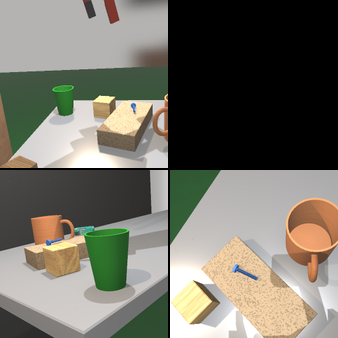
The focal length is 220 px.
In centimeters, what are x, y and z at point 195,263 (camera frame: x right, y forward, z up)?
(-11.5, 43.9, -1.8)

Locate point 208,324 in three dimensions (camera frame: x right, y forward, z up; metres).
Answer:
(-0.082, 0.404, -0.126)

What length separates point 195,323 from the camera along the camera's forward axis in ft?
1.246

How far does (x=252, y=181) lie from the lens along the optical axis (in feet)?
1.543

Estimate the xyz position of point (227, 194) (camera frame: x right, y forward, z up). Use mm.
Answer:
(-55, 470, 126)

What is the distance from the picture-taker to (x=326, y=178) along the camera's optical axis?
44.9 centimetres

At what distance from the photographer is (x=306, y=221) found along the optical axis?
418 millimetres

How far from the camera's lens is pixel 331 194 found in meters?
0.438

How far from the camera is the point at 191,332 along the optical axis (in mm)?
404

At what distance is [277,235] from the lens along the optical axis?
0.431 m

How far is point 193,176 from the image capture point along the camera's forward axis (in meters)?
1.463

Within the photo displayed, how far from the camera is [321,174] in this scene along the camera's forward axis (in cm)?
45.3
